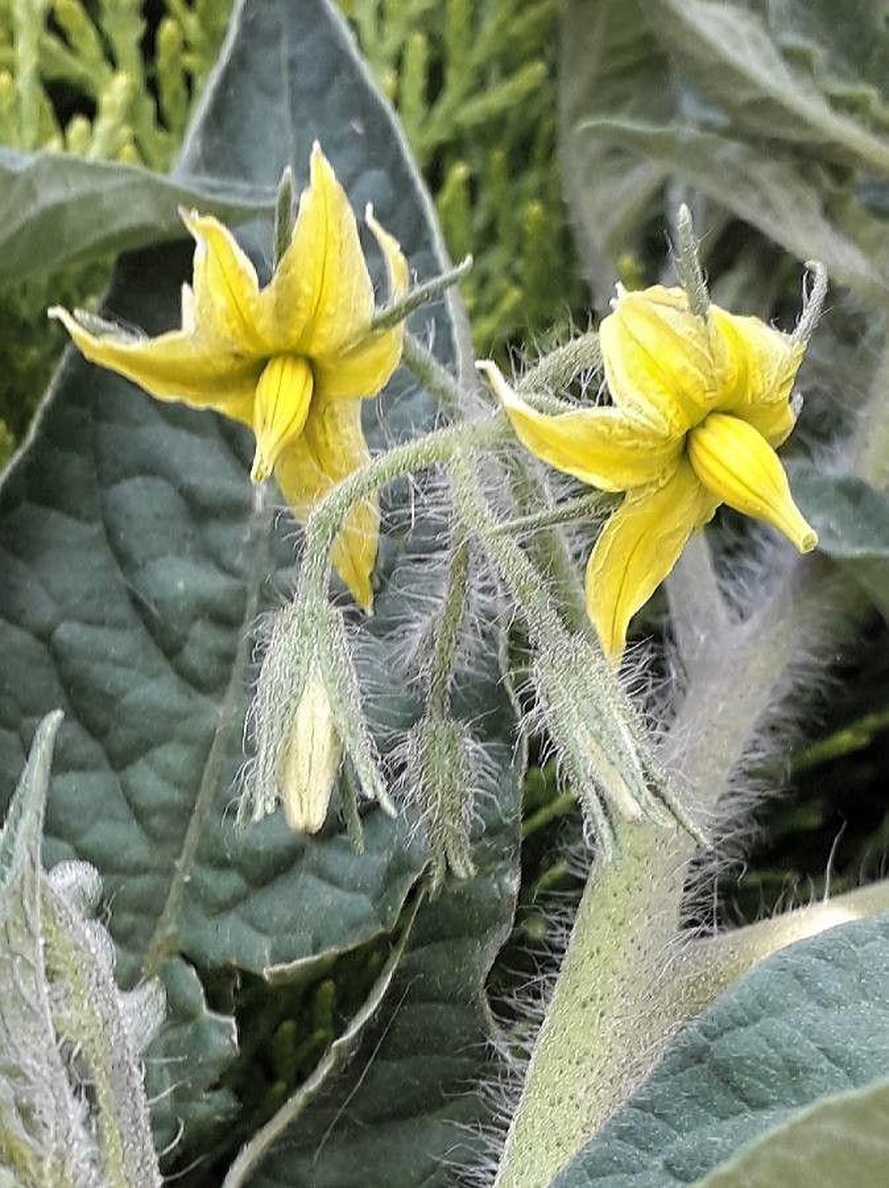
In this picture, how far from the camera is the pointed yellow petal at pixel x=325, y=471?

12.3cm

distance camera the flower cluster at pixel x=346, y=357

11.6cm

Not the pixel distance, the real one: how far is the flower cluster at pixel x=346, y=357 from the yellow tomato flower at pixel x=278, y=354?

0.4cm

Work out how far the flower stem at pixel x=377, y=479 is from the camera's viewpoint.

11.7cm

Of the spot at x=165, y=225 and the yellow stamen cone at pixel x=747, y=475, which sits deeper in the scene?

The spot at x=165, y=225

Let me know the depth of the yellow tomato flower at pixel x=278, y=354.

11.6cm

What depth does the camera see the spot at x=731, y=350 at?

10.9cm

